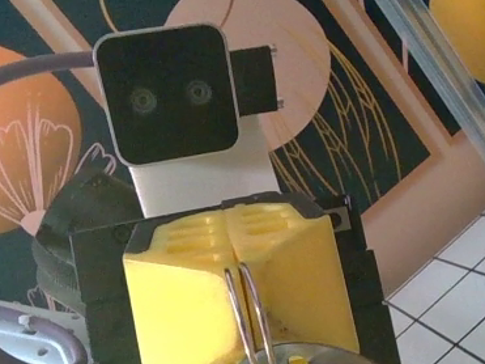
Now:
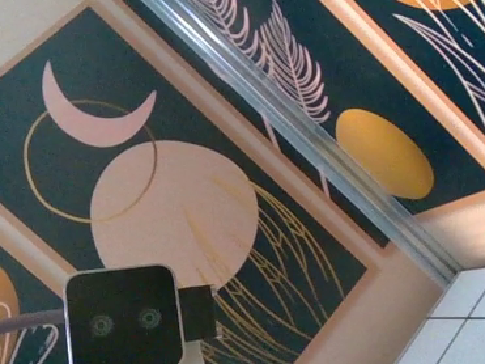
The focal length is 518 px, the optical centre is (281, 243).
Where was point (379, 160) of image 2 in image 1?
[471, 37]
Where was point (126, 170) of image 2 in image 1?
[199, 7]
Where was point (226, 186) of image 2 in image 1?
[301, 41]
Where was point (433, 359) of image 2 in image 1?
[479, 255]
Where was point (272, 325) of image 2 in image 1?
[323, 194]
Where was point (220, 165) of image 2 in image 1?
[298, 16]
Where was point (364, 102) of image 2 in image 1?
out of view
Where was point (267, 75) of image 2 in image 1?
out of view
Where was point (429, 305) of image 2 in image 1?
out of view
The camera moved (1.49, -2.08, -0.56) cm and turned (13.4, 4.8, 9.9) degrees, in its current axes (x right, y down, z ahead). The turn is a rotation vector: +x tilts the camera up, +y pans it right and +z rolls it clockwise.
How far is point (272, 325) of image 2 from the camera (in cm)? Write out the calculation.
Same point in image 1: (323, 194)
Lens distortion: small
With the camera's turn undone = (323, 194) rotated by (-13.4, -4.8, -9.9) degrees = (281, 312)
Disparity in y = 312 - 325 = -13 px
Pixels from centre = 312 - 243 = 69 px
Depth = (focal length * move down - pixels from centre * move ahead) / disparity = (518 * (-2.08) - 69 * (-0.56)) / (-13) = (-1077.44 - (-38.64)) / (-13) = -1038.8 / (-13) = 79.9 cm
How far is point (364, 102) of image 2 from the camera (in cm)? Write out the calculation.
Same point in image 1: out of view, so can't triangulate
Depth ≈ 71.6 cm
